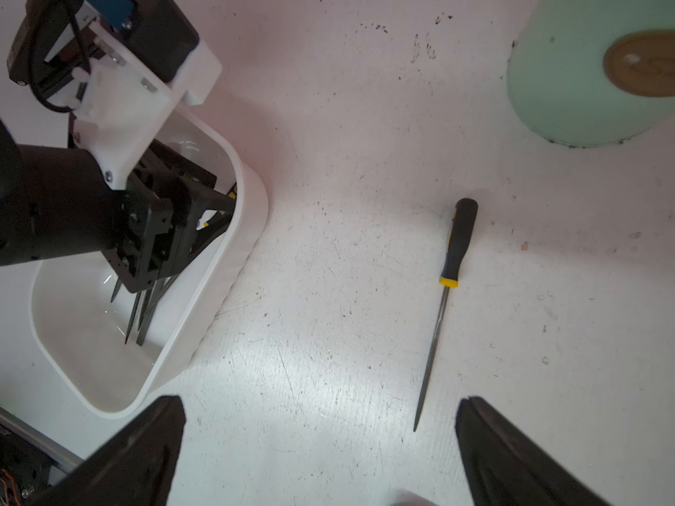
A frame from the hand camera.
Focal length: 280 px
<question>Camera-to-spot at pixel (633,119) range? A rough figure will do. Write numbers in words.</question>
<answer>seventeen centimetres</answer>
<question>distance from camera to the spot at pixel (70,449)? A rough figure will do. Write numbers in words.</question>
<answer>thirty-three centimetres</answer>
<question>Could you check which is nearer to the camera, the spot at pixel (370,36) or the spot at pixel (575,124)?</question>
<answer>the spot at pixel (575,124)</answer>
<question>For this image, determine the depth of the spot at pixel (587,68). A rough figure will do. Write numbers in words.</question>
<answer>fifteen centimetres</answer>
